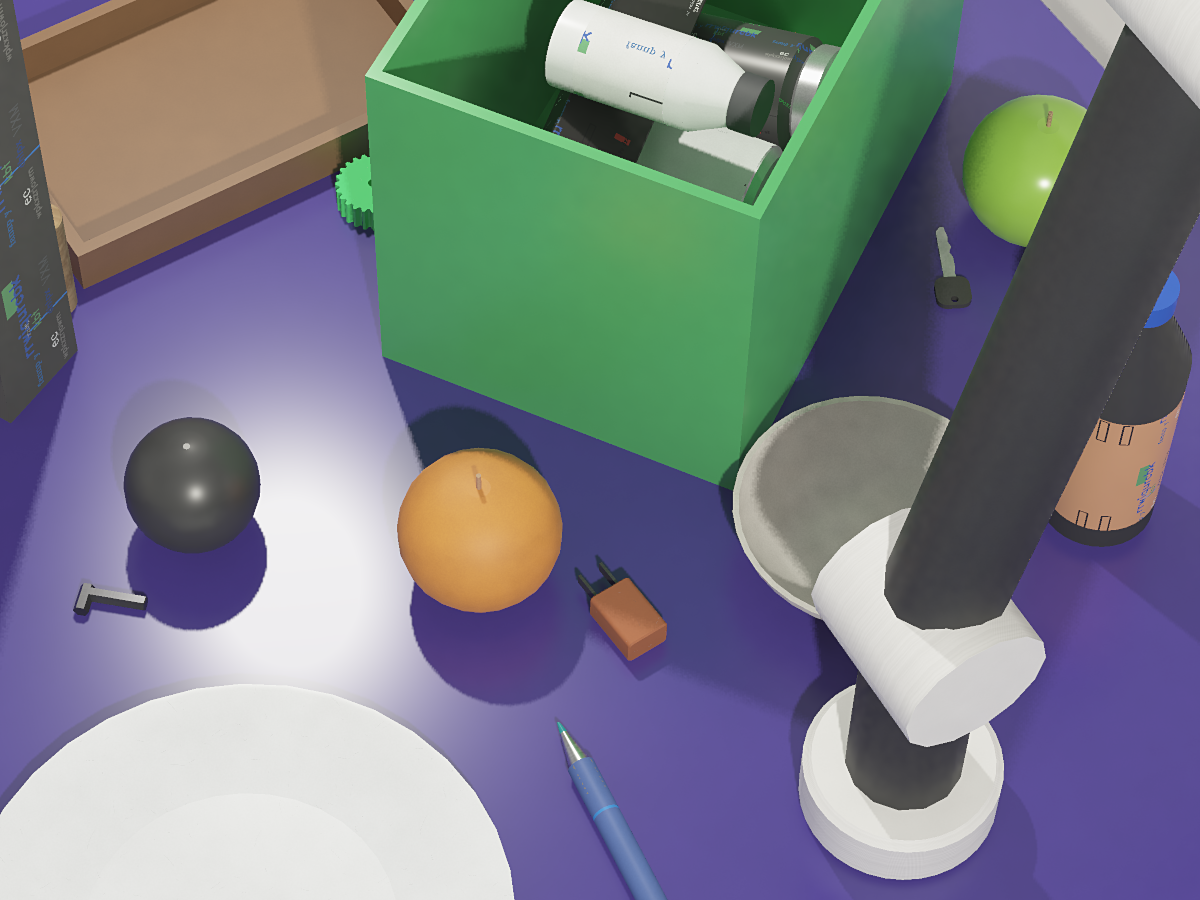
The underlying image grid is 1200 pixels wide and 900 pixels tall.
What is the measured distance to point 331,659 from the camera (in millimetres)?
1660

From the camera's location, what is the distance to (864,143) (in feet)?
5.594

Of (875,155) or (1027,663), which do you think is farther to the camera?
(875,155)

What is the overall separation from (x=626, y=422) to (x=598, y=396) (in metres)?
0.020

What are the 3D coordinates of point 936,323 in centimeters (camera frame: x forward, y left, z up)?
(178.2, -17.6, 6.6)

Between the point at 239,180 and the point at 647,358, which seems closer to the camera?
the point at 647,358

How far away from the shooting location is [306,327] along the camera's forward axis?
5.822ft

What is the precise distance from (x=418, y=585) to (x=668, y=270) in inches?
7.93

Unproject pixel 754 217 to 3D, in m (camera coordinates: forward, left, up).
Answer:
(1.540, -0.070, 0.105)

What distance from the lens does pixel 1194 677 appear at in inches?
65.41

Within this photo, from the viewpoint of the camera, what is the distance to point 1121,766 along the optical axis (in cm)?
163.2

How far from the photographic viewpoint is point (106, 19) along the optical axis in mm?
1864

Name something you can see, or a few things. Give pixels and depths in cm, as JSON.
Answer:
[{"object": "hex key", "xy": [106, 598], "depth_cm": 167.0}]

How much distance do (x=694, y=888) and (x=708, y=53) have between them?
1.336 feet

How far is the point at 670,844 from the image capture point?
1605 millimetres

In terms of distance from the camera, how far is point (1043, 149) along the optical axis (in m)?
1.756

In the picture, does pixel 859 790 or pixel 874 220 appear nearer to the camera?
pixel 859 790

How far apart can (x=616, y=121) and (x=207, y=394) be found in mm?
253
